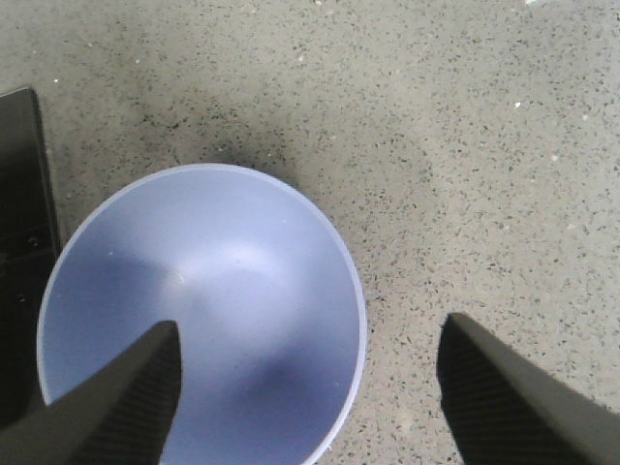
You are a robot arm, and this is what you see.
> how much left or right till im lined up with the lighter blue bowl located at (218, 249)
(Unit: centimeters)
5.4 cm to the left or so.
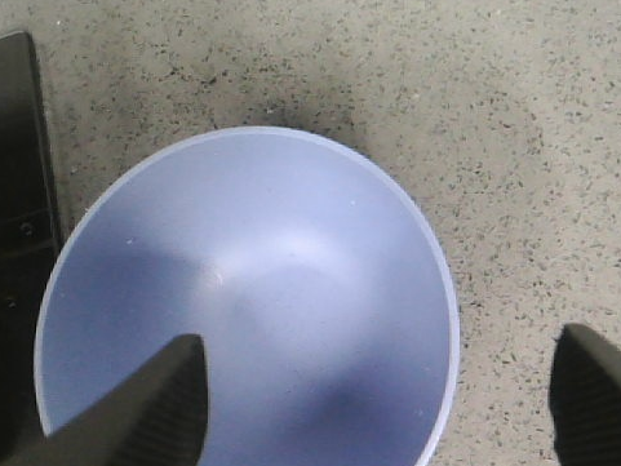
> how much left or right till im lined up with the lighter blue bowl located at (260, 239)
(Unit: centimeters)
5.5 cm to the left or so.
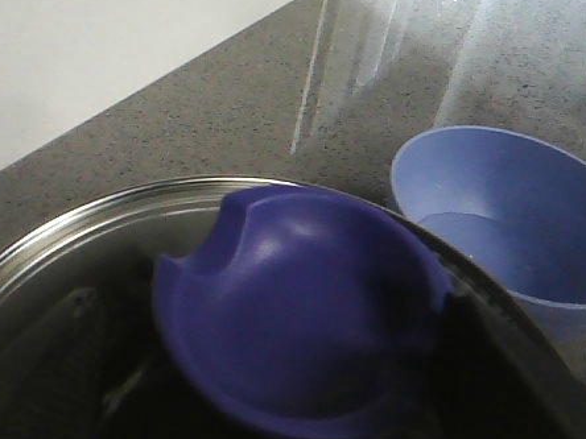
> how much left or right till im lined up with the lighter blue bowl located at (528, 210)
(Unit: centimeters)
17.4 cm to the right or so.
